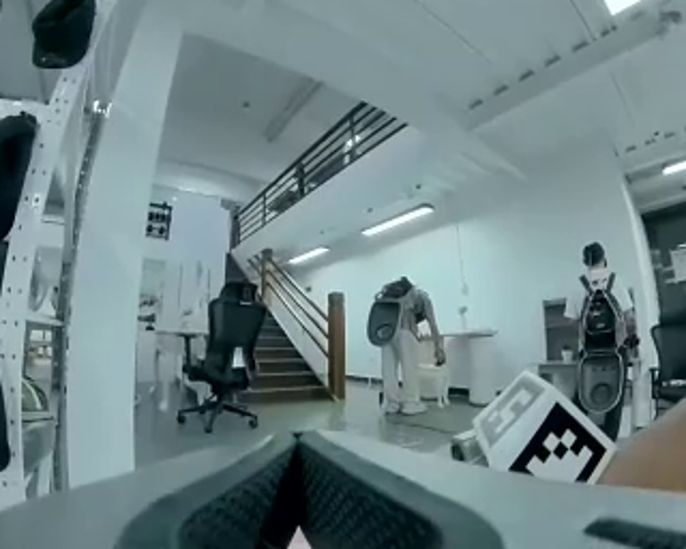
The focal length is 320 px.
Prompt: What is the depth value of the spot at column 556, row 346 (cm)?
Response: Depth: 296.1 cm.

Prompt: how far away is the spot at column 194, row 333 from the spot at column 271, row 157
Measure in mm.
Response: They're about 3949 mm apart.

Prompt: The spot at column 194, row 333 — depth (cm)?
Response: Approximately 239.7 cm.

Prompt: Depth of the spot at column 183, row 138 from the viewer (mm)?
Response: Somewhere near 4980 mm.

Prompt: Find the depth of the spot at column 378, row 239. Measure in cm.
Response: It's 481.0 cm away.

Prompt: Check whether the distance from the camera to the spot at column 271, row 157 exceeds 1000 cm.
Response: No.

